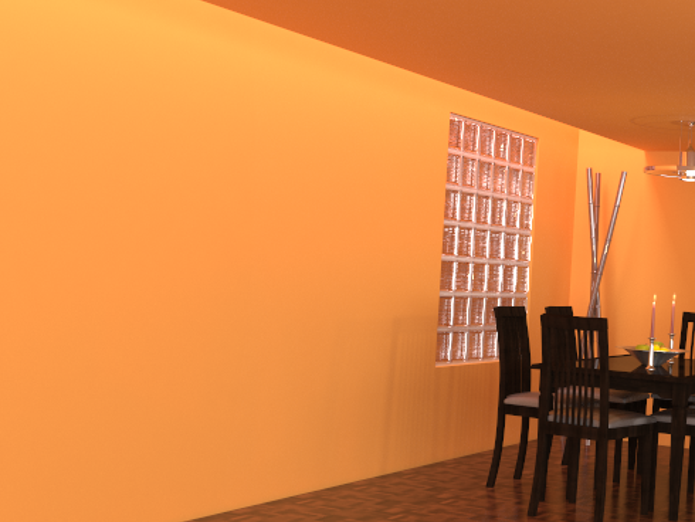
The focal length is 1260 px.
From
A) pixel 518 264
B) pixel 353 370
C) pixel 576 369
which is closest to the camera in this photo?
pixel 576 369

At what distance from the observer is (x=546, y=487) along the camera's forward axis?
5589 millimetres

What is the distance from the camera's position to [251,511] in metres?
4.78

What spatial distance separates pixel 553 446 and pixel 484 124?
72.9 inches

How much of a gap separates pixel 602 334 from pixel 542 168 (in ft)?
8.14

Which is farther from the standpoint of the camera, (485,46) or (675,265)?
(675,265)

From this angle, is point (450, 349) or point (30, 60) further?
point (450, 349)

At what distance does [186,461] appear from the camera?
4.55 m

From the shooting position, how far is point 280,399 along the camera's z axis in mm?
5015

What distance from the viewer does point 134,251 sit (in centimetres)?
426

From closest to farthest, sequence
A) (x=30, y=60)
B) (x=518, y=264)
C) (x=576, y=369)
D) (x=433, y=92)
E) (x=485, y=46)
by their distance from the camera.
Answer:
1. (x=30, y=60)
2. (x=485, y=46)
3. (x=576, y=369)
4. (x=433, y=92)
5. (x=518, y=264)

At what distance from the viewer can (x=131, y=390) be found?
14.1 ft

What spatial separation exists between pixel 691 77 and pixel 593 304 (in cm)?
271

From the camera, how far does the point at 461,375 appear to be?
6.35 meters

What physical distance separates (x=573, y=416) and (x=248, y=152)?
5.28ft

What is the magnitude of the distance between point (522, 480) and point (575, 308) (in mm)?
1967

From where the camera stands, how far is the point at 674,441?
492 cm

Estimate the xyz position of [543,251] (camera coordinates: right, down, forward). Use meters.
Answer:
(1.13, -0.05, 7.15)

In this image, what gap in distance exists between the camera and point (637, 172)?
7.31 m

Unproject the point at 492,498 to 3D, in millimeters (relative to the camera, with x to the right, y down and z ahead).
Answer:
(611, 998, 5254)

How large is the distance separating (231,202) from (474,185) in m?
2.02

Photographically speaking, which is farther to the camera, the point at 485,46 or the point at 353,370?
the point at 353,370

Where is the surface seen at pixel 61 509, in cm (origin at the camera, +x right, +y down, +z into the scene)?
(-89, 78, 405)
